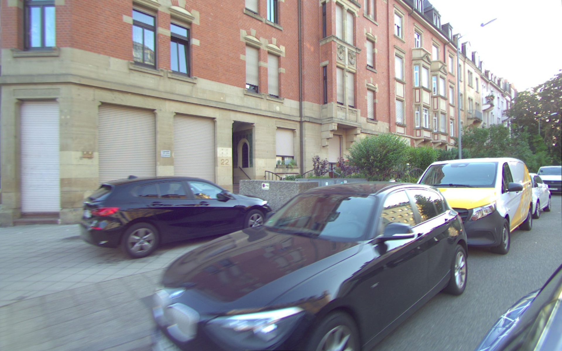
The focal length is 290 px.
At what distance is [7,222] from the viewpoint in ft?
29.3

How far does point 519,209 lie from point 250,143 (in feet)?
34.5

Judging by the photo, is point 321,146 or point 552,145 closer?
point 321,146

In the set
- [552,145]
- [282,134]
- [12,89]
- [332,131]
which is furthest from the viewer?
[552,145]

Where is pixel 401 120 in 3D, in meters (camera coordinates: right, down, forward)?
(10.32, -4.15, 24.10)

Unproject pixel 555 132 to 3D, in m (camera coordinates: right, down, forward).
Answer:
(36.70, -4.99, 38.26)

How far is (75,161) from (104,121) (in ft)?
5.21

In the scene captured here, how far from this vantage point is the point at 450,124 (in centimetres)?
3146

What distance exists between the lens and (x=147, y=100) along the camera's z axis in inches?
414

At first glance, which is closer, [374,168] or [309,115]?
[374,168]

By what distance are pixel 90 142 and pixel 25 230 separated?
296 cm

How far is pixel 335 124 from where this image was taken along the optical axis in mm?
16069

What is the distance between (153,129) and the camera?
10.8 metres

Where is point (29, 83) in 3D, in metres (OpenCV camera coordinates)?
(-7.66, -2.63, 8.99)

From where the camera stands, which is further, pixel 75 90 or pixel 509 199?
pixel 75 90

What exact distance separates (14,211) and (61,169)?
1929 millimetres

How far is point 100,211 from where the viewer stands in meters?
5.10

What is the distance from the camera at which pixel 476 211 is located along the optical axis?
207 inches

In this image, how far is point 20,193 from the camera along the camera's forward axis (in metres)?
9.19

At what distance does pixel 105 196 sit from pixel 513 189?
7.96 metres

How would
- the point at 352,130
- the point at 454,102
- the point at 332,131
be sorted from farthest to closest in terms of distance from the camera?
the point at 454,102
the point at 352,130
the point at 332,131

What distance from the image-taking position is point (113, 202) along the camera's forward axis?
5.17m

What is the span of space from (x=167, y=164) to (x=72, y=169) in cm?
295
